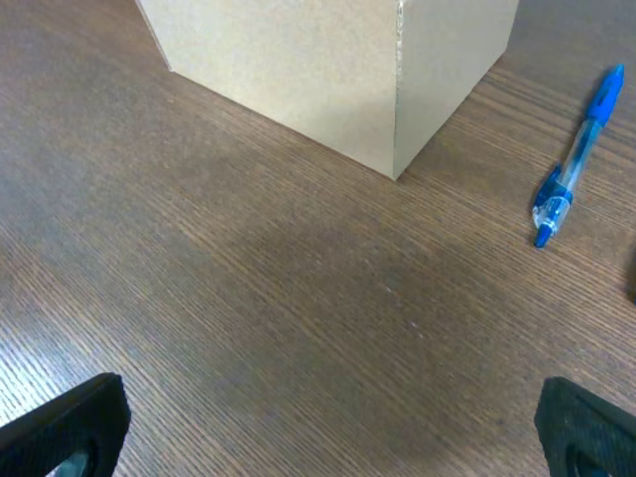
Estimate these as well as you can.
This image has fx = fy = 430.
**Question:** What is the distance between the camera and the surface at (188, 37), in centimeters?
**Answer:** 26.4 cm or so.

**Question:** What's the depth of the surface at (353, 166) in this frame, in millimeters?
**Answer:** About 247 mm.

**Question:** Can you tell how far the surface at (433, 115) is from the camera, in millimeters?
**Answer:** It's 236 mm away.

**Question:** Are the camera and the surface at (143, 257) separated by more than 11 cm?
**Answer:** Yes

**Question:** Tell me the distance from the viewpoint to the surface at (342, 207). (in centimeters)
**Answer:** Maybe 23.3 cm.

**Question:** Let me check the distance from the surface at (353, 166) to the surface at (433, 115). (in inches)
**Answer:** They're about 2.1 in apart.

